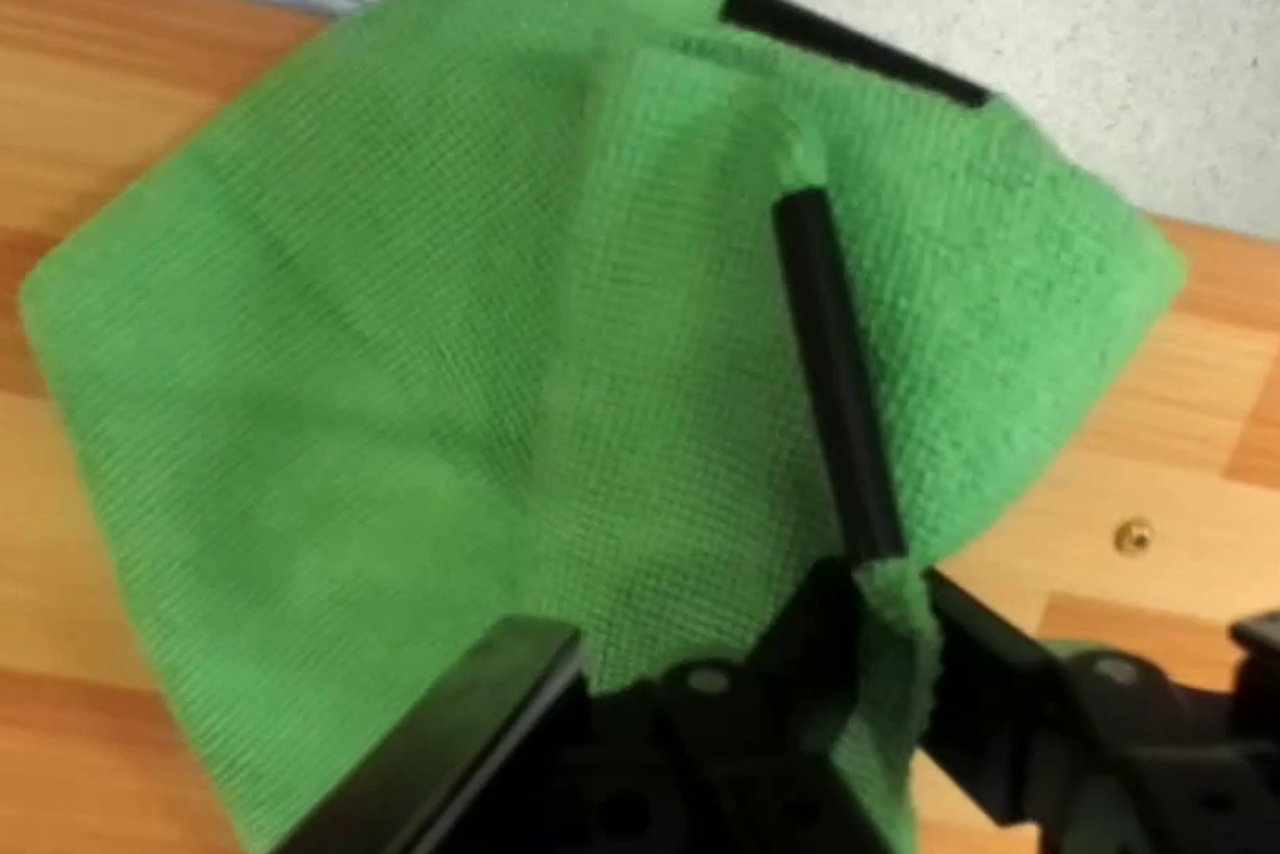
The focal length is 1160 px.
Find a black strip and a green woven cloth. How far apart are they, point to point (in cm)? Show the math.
Black strip: at (804, 224), depth ≈ 15.6 cm
Green woven cloth: at (411, 338), depth ≈ 19.7 cm
Offset in the image plane ≈ 6.4 cm
Depth offset = 19.7 - 15.6 = 4.1 cm
Straight-line distance = √(offset in the image plane² + depth offset²) = √(6.4² + 4.1²) = 7.6 cm
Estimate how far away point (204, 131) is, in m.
0.19
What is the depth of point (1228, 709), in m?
0.12
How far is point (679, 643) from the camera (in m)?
0.18
